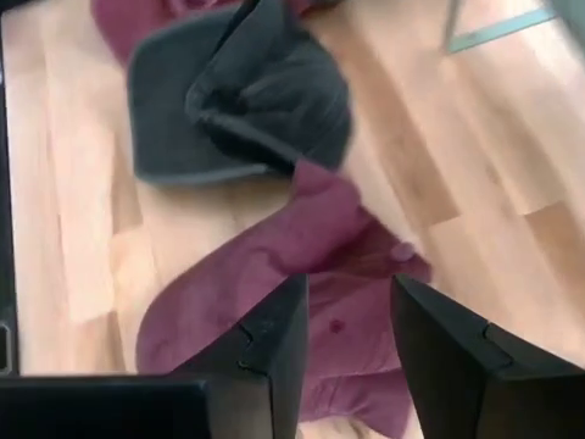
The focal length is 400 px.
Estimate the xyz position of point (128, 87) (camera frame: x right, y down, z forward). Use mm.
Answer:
(-158, -128, 392)

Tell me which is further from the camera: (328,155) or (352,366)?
(328,155)

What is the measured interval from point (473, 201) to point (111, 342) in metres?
0.33

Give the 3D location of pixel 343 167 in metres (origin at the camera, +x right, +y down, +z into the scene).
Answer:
(0.047, -0.047, 0.361)

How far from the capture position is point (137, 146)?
1.262 feet

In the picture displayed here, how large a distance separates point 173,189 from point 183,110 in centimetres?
7.6

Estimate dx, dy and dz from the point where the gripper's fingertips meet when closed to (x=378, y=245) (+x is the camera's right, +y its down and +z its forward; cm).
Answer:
(4.5, 0.0, 17.4)

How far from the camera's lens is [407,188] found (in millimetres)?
342

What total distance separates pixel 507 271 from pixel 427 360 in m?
0.27

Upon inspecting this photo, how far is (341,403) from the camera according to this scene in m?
0.26

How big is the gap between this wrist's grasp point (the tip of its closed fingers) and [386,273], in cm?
15.7

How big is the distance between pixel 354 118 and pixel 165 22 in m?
0.24

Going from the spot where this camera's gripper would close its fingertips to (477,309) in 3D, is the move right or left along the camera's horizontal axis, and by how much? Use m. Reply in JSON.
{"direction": "right", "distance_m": 0.126}

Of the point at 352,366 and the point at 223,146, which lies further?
the point at 223,146

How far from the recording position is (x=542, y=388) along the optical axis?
44mm

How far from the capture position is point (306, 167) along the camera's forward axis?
0.983 ft

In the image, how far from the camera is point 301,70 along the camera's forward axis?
363 mm

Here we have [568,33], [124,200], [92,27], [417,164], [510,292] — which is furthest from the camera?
[92,27]

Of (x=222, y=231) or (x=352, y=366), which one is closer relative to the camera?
(x=352, y=366)

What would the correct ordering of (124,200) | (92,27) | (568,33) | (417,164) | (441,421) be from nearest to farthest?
(441,421)
(568,33)
(417,164)
(124,200)
(92,27)

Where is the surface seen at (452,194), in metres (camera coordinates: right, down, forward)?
(0.138, -0.021, 0.332)

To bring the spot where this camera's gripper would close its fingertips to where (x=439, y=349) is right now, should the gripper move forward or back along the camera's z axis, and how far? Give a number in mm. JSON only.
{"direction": "back", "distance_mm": 36}

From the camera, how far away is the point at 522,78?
0.36 metres

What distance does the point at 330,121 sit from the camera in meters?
0.35

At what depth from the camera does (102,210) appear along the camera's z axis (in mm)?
397

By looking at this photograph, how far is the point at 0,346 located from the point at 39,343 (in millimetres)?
27

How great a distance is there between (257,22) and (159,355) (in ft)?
0.96
